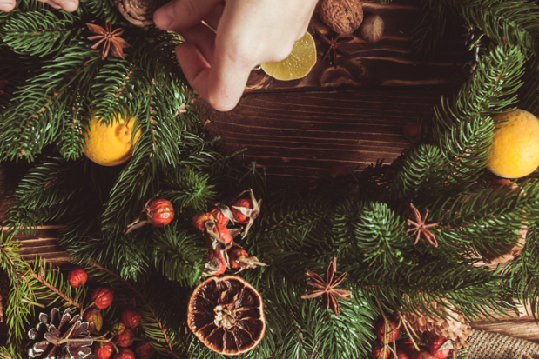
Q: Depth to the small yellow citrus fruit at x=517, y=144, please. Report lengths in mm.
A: Depth: 350 millimetres.
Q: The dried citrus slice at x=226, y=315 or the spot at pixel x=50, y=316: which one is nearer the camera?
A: The dried citrus slice at x=226, y=315 sits closer.
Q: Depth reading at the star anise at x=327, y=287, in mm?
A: Close to 358 millimetres.
